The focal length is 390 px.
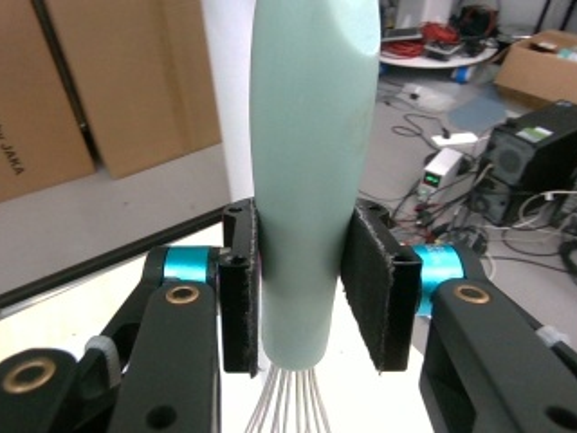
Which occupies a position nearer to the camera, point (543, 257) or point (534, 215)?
point (543, 257)

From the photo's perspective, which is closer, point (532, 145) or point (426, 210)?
point (532, 145)

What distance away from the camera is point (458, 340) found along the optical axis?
63 mm

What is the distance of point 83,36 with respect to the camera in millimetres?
1417

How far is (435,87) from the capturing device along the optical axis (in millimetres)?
2482

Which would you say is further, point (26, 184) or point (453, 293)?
point (26, 184)

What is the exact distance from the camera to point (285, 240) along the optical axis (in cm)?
9.5

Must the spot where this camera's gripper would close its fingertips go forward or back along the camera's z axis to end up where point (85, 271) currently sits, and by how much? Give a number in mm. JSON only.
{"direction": "forward", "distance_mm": 1294}

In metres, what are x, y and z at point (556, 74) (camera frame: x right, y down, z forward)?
(1.338, -0.710, 2.048)

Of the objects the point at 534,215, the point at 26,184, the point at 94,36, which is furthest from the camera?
the point at 26,184

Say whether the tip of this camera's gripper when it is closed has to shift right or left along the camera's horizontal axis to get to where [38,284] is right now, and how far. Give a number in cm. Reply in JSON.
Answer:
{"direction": "left", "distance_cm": 91.0}

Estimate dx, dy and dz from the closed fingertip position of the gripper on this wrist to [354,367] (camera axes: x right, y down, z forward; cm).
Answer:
(7.1, 15.9, 32.4)

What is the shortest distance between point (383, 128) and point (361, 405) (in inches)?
75.42

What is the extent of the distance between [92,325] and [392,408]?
374 mm

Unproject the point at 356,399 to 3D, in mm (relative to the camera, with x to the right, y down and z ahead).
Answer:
(68, 185, 401)

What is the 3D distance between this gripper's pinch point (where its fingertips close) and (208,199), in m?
1.629

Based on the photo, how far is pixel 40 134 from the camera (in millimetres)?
1590

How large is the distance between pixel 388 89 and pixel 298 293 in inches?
102.00

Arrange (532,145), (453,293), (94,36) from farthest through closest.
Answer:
(94,36), (532,145), (453,293)

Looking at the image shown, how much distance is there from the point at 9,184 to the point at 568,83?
2.684 meters

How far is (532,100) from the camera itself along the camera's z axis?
218.6cm

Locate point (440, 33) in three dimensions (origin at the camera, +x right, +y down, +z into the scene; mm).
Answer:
(926, -1118, 2449)

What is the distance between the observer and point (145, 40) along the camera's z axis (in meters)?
1.546

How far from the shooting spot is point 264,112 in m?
0.082

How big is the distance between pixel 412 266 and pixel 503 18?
3380 millimetres

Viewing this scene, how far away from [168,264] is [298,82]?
0.153 ft

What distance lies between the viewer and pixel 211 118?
1.923 metres
